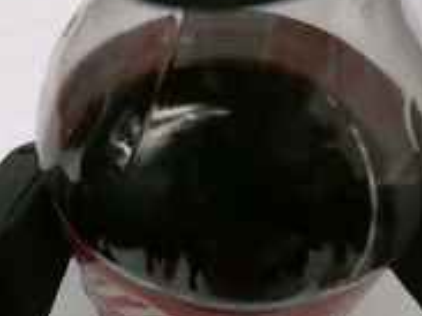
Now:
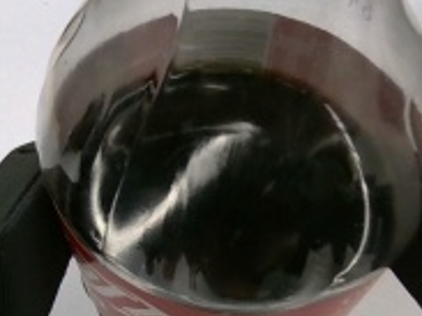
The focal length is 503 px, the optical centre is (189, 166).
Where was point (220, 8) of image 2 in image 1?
moved
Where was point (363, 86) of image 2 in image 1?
moved
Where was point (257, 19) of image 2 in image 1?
moved
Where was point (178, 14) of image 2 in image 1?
moved
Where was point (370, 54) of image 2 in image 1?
moved
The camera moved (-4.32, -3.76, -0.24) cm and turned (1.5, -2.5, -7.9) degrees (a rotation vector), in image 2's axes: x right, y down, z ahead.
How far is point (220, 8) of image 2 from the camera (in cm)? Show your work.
In image 1: it moved, so can't triangulate
Depth ≈ 6.4 cm
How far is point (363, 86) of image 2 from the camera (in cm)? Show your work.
In image 1: it moved, so can't triangulate
Depth ≈ 6.9 cm
